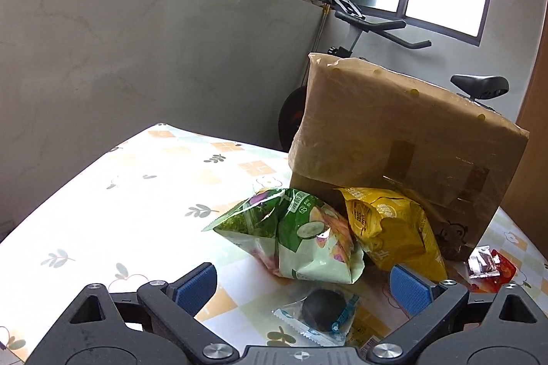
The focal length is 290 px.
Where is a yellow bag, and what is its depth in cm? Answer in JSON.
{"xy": [392, 230], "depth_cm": 24.8}
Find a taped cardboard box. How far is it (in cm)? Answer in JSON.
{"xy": [408, 142], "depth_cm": 31.2}
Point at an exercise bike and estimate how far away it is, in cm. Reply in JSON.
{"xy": [385, 27], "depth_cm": 88.2}
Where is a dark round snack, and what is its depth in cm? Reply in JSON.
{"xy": [323, 315], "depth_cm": 25.8}
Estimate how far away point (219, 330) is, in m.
0.23
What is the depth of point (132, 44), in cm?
81.7
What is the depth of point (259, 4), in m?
1.14
